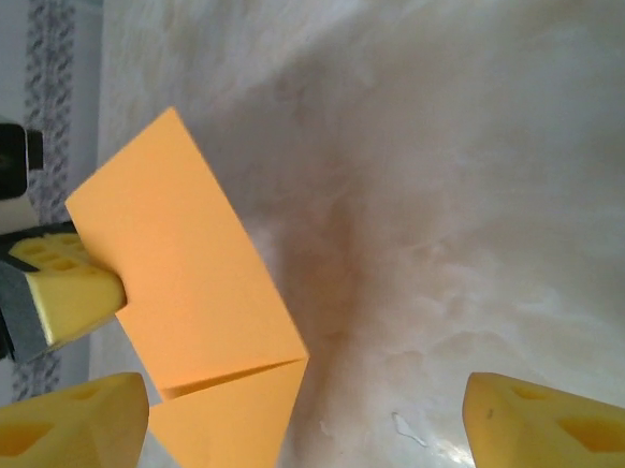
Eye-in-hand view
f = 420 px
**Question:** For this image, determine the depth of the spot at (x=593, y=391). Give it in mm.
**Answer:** 114mm

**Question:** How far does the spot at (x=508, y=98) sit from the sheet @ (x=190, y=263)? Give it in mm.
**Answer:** 125mm

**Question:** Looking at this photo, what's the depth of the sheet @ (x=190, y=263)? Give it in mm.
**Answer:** 162mm

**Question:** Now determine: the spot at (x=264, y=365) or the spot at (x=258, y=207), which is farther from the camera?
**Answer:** The spot at (x=258, y=207)

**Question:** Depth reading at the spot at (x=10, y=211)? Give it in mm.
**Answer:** 222mm

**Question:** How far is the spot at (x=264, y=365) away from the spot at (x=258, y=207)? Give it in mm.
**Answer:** 121mm

